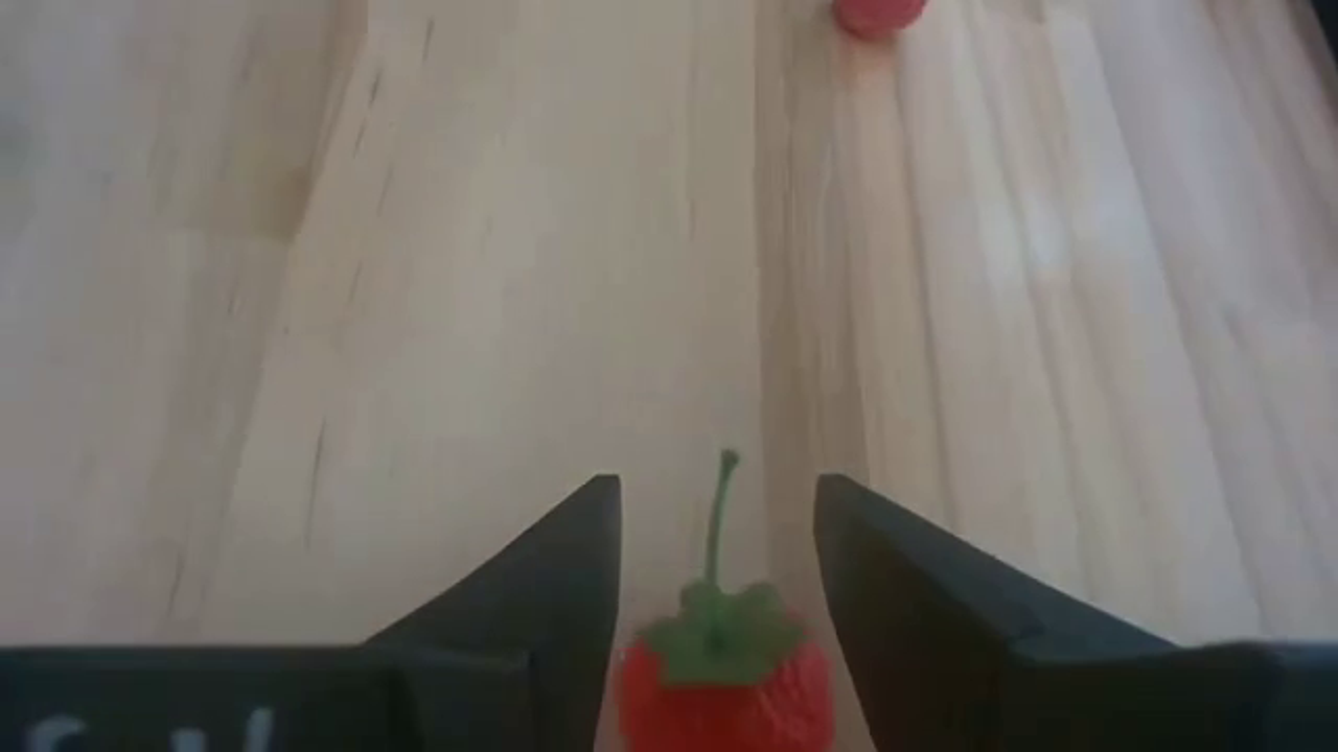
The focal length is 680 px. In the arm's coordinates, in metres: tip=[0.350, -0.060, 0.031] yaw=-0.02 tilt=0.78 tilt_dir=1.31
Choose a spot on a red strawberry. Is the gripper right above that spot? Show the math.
Red strawberry: at (718, 669)
Going straight down, the gripper lands at: (665, 539)
Error right in the picture: about 0.008 m
Error up in the picture: about -0.027 m
Picture right, in the arm's axes = (cos(yaw), sin(yaw)) = (cos(-0.02), sin(-0.02)) = (1.000, -0.020)
Picture up, in the arm's axes = (-sin(yaw), cos(yaw)) = (0.020, 1.000)
Move = error right * picture right + error up * picture up = 0.008 * (1.000, -0.020) + (-0.027) * (0.020, 1.000) = (0.007, -0.027) m
New position = tip + move = (0.350, -0.060) + (0.007, -0.027) = (0.357, -0.087) m
Length of the move = sqrt(0.007^2 + (-0.027)^2) = 0.028 m
Lined up (within 0.02 m)? 0.028 >= 0.02, so no
